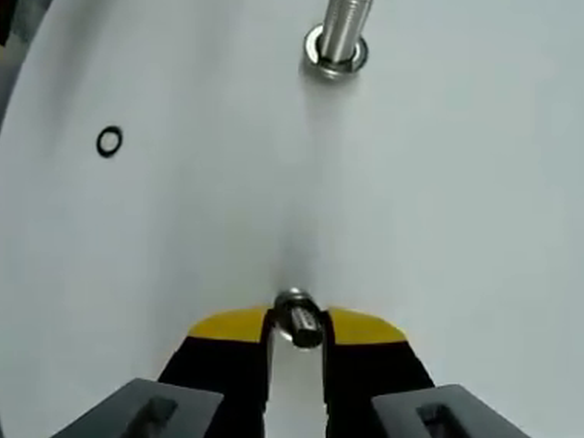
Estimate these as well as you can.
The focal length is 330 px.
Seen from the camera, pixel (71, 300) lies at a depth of 15 cm.
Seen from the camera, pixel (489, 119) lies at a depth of 18 cm.
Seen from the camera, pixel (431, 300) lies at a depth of 16 cm.
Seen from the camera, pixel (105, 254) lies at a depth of 16 cm.
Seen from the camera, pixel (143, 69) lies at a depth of 17 cm.
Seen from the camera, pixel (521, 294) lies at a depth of 17 cm.
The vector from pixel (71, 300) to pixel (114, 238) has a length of 5 cm.
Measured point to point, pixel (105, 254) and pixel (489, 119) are 25 cm apart.
